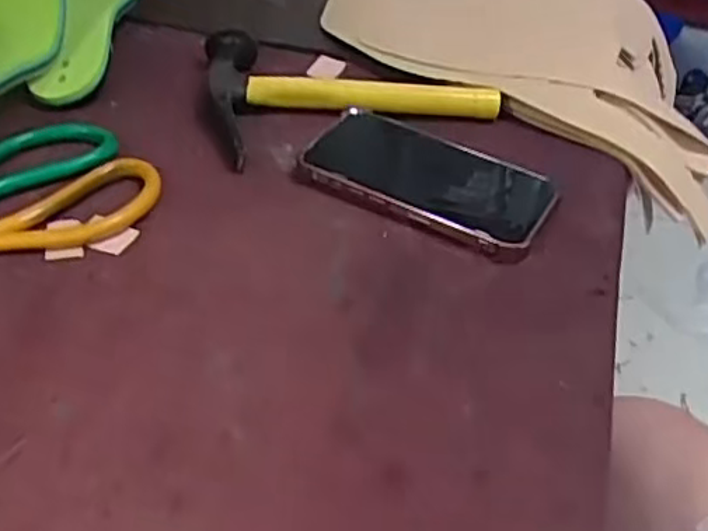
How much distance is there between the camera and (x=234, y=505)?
34.5 cm

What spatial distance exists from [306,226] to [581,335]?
164 mm

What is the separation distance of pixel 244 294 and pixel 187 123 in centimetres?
15.0

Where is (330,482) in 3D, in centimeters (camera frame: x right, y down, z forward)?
(-1.0, 9.2, 35.3)

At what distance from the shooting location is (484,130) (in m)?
0.545

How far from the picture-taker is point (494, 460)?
14.26 inches

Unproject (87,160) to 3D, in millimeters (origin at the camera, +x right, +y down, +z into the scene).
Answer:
(-160, -63, 503)

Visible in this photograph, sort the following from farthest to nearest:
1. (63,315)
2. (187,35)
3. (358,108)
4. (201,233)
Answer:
(187,35)
(358,108)
(201,233)
(63,315)

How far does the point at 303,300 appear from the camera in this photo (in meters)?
0.428

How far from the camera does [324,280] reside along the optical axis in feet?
1.436

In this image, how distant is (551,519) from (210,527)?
138 mm

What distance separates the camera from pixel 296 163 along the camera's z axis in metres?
0.491

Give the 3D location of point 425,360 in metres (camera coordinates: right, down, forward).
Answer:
(0.035, 0.046, 0.399)

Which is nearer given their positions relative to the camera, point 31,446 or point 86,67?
point 31,446

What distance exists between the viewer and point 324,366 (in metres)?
0.401

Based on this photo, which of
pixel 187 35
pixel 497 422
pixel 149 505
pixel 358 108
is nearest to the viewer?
pixel 149 505

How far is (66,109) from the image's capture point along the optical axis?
53.8 centimetres

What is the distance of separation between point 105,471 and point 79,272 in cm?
12.2

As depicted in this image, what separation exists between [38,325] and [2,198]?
96 mm

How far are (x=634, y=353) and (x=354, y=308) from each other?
102.4 cm

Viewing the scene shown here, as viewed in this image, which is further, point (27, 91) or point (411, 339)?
point (27, 91)

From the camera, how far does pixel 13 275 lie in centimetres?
42.8
